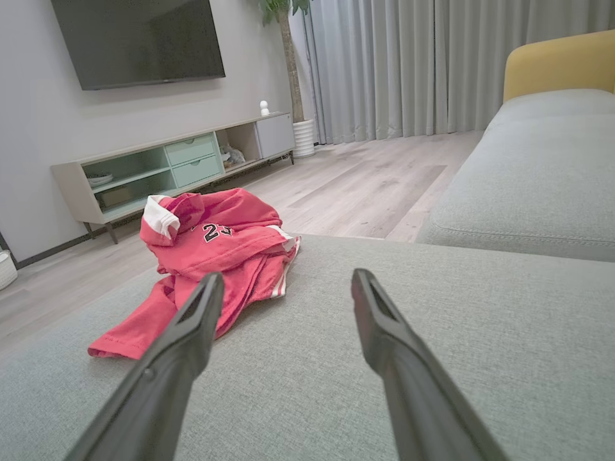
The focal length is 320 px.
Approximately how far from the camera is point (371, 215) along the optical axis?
1.60 meters

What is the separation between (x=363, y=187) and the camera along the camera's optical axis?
2085mm

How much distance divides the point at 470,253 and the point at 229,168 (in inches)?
99.39

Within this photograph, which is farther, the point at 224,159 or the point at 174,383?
the point at 224,159

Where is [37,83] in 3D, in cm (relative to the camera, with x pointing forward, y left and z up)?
(173.2, 155.5, 85.6)

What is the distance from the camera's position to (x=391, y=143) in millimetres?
3485

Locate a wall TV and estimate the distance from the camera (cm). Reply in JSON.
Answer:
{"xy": [141, 38], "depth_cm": 215.3}

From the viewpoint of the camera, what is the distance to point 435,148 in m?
2.84

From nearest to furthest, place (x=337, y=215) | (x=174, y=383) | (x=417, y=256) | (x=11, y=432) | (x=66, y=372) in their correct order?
(x=174, y=383) → (x=11, y=432) → (x=66, y=372) → (x=417, y=256) → (x=337, y=215)

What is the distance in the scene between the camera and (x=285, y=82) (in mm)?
3564

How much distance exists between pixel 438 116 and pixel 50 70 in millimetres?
3322

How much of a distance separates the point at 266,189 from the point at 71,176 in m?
1.28

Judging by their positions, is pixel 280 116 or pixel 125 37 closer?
pixel 125 37

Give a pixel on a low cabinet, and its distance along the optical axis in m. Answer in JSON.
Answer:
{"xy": [173, 166], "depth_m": 2.136}

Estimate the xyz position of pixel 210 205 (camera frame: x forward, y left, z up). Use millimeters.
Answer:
(391, 121, 31)

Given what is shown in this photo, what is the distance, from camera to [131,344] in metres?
0.29

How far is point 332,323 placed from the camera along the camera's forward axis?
29.2 cm

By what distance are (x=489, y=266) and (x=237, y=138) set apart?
9.297ft

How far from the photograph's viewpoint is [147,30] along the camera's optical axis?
85.85 inches
